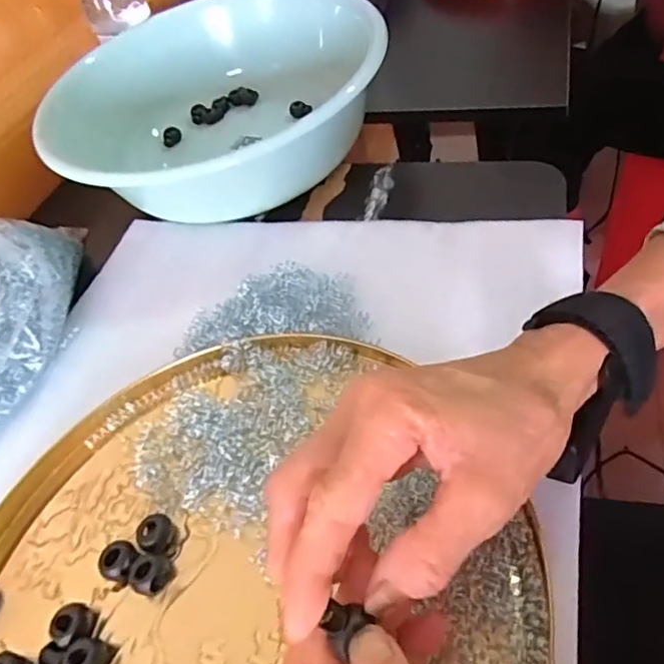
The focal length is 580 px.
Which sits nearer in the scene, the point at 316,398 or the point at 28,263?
the point at 316,398

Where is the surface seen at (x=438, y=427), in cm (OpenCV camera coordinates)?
(4.0, 3.4, 21.9)

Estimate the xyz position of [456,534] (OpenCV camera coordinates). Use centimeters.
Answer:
(4.5, 6.9, 21.3)

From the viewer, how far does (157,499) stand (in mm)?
350

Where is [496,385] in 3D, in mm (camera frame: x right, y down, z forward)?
(65, 20, 226)

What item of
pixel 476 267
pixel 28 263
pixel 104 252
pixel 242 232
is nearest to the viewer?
pixel 476 267

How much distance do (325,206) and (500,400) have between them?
297 mm

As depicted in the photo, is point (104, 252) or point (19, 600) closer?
point (19, 600)

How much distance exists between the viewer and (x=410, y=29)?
734 millimetres

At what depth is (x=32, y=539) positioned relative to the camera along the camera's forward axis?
1.176 ft

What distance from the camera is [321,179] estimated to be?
1.616 ft

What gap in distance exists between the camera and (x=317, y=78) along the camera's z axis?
539 millimetres

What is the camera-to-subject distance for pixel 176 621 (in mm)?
313

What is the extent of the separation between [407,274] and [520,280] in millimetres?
76

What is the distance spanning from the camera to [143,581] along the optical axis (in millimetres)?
316

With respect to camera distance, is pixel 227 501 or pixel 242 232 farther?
pixel 242 232

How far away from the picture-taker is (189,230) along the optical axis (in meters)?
0.47

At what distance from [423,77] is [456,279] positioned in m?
0.56

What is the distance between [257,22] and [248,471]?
440 mm

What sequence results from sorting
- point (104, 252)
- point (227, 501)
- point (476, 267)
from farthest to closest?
point (104, 252), point (476, 267), point (227, 501)

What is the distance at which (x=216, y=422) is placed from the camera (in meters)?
0.36

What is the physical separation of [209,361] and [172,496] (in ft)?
0.28

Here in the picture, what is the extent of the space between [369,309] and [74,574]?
0.21 m
